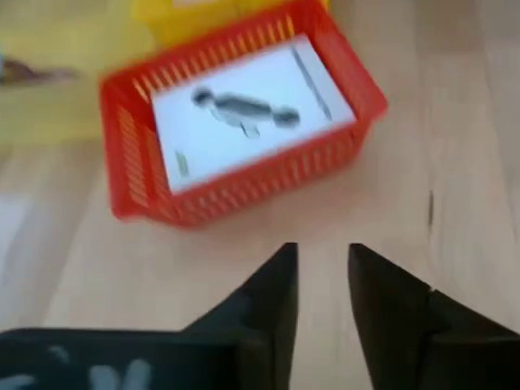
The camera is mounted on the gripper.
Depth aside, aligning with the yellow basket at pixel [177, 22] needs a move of 3.4in left and 3.5in up.
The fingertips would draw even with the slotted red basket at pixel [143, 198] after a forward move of 3.8in.
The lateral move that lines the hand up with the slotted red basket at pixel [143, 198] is 3.6in left.
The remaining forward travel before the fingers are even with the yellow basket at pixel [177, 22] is 7.3in.
